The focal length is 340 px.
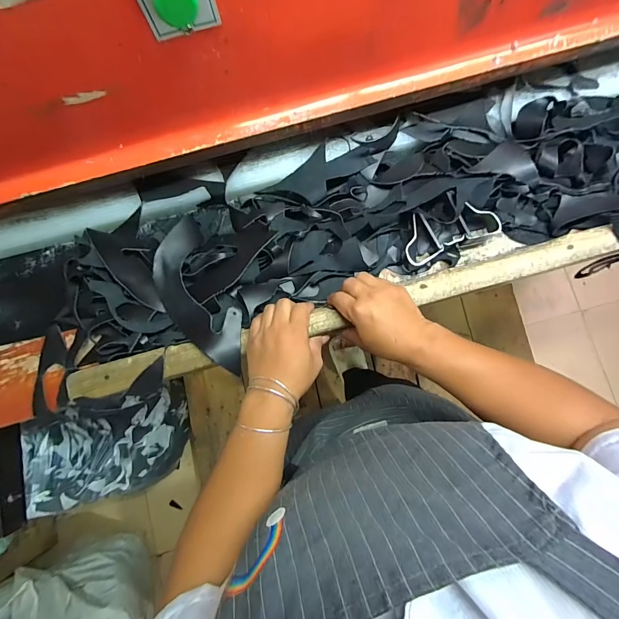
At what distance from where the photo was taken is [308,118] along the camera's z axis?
43.8 cm

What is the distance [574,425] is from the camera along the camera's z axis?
1.058 ft

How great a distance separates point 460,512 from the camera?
0.207m

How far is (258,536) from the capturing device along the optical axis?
0.245 metres

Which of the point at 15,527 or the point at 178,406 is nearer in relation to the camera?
the point at 15,527

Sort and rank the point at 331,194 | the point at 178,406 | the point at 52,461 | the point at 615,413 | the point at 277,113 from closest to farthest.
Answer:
1. the point at 615,413
2. the point at 277,113
3. the point at 331,194
4. the point at 52,461
5. the point at 178,406

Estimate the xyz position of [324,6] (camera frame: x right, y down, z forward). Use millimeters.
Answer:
(14, -285, 322)

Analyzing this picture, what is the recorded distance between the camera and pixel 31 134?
14.99 inches

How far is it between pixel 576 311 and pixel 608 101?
4.155ft

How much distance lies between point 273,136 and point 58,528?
1630 millimetres

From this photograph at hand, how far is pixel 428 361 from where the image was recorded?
373 mm

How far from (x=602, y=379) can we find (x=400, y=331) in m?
1.562

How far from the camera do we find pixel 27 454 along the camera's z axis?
2.869ft

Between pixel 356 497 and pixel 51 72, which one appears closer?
pixel 356 497

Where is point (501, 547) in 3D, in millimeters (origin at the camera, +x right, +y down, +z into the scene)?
(103, 127, 182)

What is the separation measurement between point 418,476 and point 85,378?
0.402m

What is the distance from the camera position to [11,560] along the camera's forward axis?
1065mm

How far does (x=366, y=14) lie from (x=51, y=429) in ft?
3.806

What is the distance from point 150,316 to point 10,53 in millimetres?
290

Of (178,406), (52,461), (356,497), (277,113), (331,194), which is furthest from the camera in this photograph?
(178,406)

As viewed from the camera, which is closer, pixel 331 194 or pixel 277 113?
pixel 277 113

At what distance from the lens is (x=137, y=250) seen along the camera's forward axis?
0.493 meters

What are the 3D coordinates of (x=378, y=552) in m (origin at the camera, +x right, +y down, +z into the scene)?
(0.039, 0.138, 0.194)
